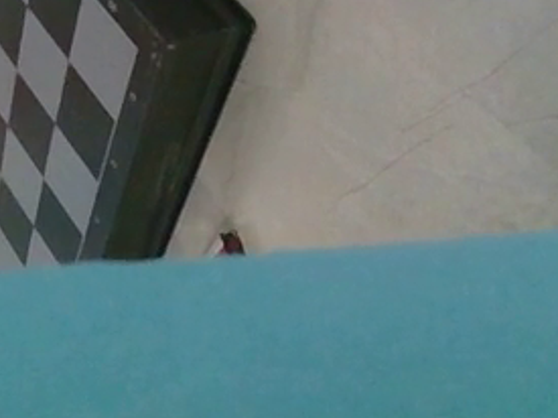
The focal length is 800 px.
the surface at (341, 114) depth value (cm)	28.9
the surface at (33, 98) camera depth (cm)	38.1
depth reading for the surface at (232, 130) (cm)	34.0
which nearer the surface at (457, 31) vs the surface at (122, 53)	surface at (457, 31)
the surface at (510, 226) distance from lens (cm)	25.1
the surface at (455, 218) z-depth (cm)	26.6
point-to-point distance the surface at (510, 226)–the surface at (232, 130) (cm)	13.3
